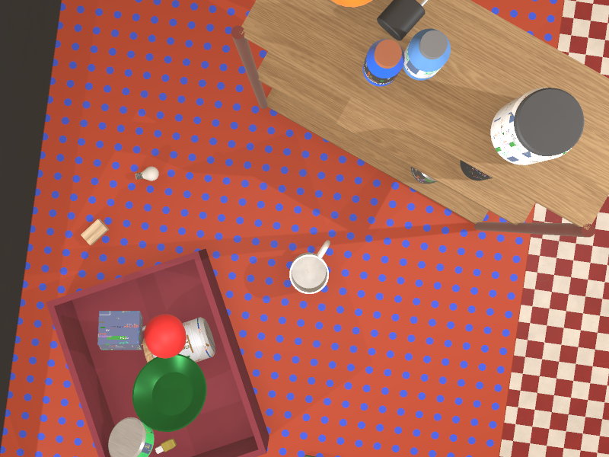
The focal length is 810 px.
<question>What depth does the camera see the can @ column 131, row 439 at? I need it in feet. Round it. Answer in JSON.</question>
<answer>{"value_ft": 5}</answer>
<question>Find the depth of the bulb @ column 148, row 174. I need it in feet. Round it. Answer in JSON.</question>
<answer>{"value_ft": 5}</answer>
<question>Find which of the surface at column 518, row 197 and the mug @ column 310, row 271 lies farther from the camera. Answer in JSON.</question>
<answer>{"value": "mug @ column 310, row 271"}</answer>
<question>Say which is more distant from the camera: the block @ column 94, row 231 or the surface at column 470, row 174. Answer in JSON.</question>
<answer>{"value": "block @ column 94, row 231"}</answer>
